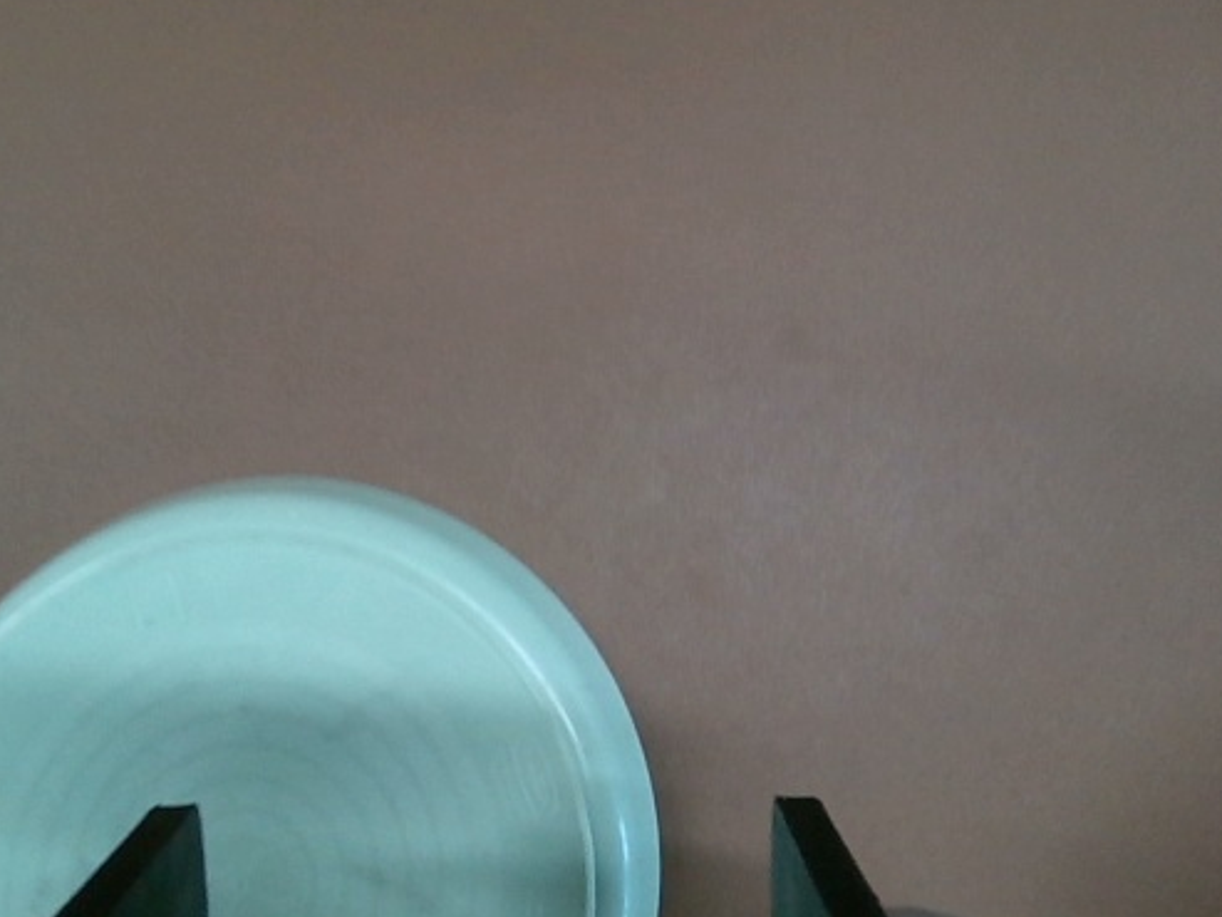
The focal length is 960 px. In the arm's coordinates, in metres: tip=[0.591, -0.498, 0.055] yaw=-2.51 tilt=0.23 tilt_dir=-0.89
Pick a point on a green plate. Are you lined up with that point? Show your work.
Green plate: at (286, 754)
Where the gripper would land: (507, 774)
Gap right in the image ~ -0.048 m
Gap up in the image ~ 0.004 m
Image right, in the arm's axes = (cos(yaw), sin(yaw)) = (cos(-2.51), sin(-2.51)) = (-0.807, -0.590)
Image up, in the arm's axes = (-sin(yaw), cos(yaw)) = (0.590, -0.807)
Move = gap right * image right + gap up * image up = -0.048 * (-0.807, -0.590) + 0.004 * (0.590, -0.807) = (0.041, 0.025) m
Goal = tip + move = (0.591, -0.498) + (0.041, 0.025) = (0.632, -0.473) m
Length of the move = sqrt(0.041**2 + 0.025**2) = 0.048 m
Lined up (within 0.02 m)? 0.048 >= 0.02, so no
